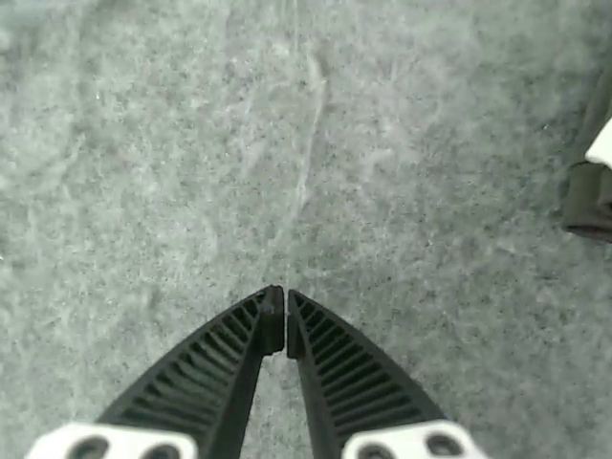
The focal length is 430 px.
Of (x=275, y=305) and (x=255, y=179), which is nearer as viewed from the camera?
(x=275, y=305)

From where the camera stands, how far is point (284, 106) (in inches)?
5.72

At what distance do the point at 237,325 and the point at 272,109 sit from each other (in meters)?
0.074

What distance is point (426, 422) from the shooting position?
0.267 feet

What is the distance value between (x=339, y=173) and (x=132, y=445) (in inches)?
3.84

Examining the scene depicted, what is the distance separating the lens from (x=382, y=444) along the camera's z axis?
73mm

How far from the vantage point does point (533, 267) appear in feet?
0.449

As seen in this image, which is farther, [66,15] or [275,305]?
[66,15]

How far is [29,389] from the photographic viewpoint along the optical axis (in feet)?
0.456

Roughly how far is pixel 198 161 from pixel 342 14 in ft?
0.230

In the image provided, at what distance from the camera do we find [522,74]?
143 mm

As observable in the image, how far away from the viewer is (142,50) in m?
0.149

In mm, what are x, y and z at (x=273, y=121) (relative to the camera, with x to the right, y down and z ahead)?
(-14, -36, 145)

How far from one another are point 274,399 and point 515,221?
0.312 feet

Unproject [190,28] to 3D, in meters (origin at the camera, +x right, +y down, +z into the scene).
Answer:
(-0.043, -0.070, 0.150)

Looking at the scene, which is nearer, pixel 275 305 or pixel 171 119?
pixel 275 305

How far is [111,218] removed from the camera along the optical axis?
0.472ft

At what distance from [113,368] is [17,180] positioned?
0.235ft

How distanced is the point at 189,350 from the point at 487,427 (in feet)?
0.308

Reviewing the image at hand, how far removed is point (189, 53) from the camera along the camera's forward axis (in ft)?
0.488

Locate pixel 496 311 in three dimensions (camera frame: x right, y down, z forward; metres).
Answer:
(0.057, 0.026, 0.136)
